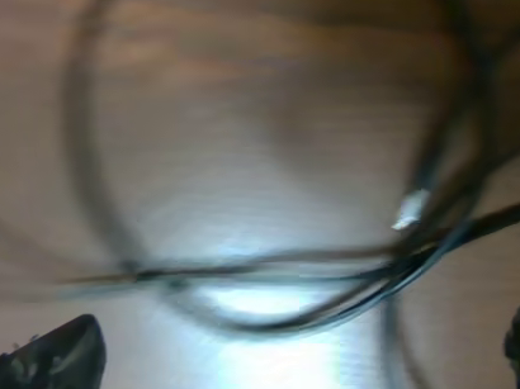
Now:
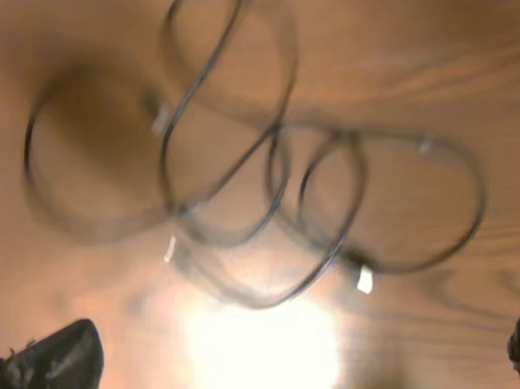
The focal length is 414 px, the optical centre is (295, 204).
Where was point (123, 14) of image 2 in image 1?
out of view
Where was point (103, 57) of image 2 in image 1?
out of view
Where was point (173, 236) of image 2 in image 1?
hidden
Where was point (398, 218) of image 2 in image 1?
out of view
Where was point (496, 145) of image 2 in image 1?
out of view
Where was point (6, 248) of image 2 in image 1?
out of view
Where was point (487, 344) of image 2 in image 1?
out of view
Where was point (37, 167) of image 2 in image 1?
out of view
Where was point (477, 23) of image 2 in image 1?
out of view
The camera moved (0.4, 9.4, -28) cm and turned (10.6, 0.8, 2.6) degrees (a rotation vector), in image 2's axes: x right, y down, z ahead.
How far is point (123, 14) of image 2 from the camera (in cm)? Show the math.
Match in image 1: out of view, so can't triangulate
Depth by eye: about 46.3 cm
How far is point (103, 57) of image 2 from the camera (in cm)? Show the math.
Match in image 1: out of view, so can't triangulate
Depth by eye: about 46.7 cm
